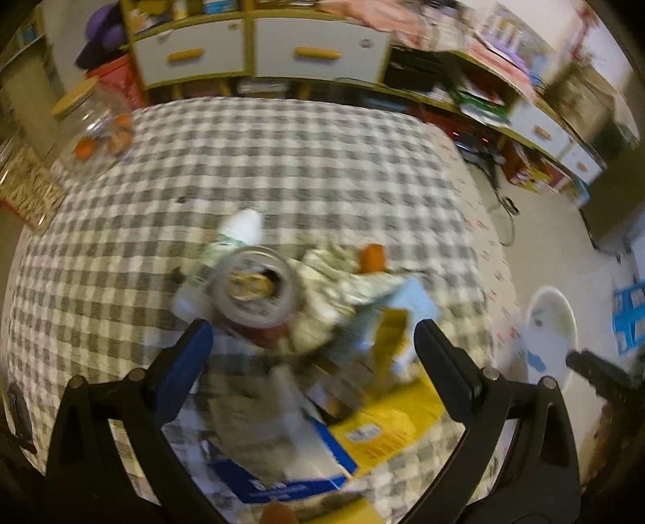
[request] what depth is the spot at pixel (242, 217) at
Give it in cm.
[reply] ~20.1 cm
[request] what depth is the spot at pixel (373, 97) at
Give it in cm.
[reply] ~69.2 cm
[request] what depth is the spot at pixel (373, 127) at
Give it in cm.
[reply] ~31.9 cm
[request] what depth is the spot at pixel (215, 242) at
Give it in cm.
[reply] ~18.5 cm
[request] what depth is the spot at pixel (131, 202) at
Give it in cm.
[reply] ~22.6 cm
